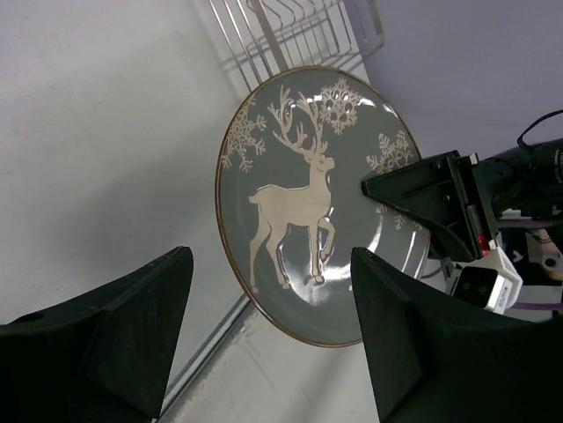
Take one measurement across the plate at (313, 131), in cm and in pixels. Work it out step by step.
Actual span: about 19.6 cm
Opposite edges: (304, 67), (336, 345)
Span in the image = sqrt((336 - 304)^2 + (345 - 67)^2) = 280 px
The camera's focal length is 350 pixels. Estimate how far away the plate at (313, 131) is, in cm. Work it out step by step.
Depth = focal length * actual span / span in the image = 350 * 19.6 / 280 = 24.5 cm
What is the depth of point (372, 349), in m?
0.115
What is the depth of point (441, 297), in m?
0.089
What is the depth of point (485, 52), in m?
0.693
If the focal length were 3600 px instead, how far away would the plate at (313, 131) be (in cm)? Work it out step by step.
Depth = focal length * actual span / span in the image = 3600 * 19.6 / 280 = 252.0 cm
